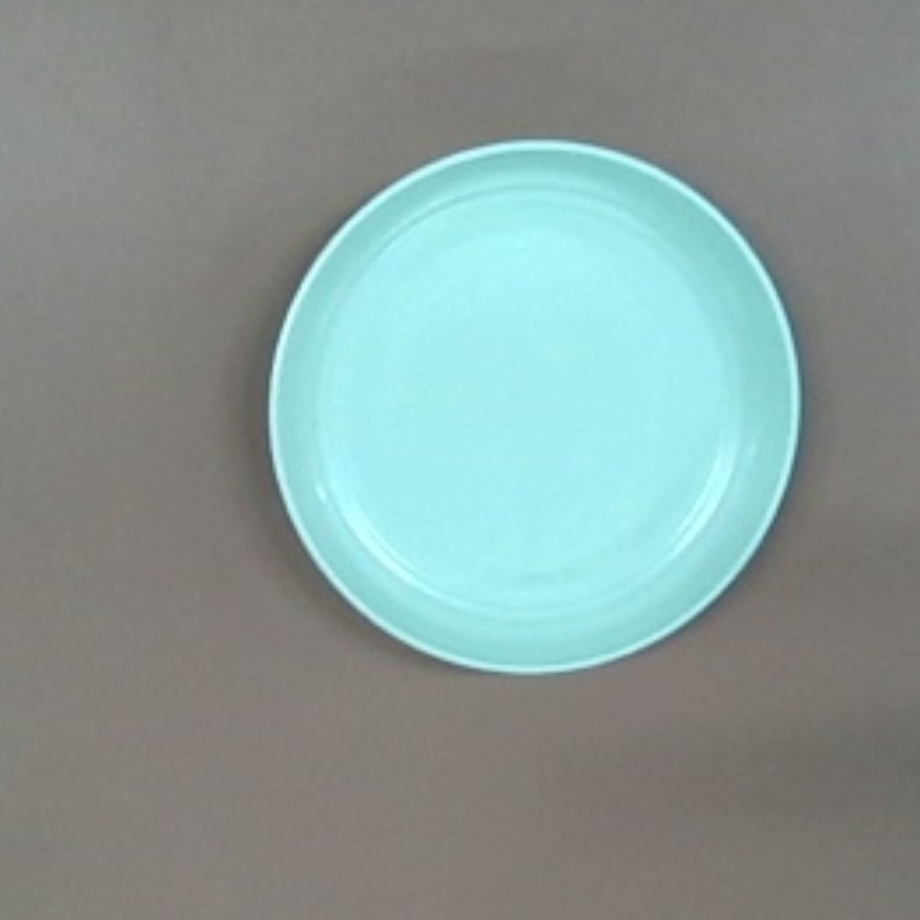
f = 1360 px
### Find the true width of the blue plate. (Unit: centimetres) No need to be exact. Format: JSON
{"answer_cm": 20}

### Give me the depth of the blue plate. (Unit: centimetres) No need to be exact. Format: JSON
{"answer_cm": 53}

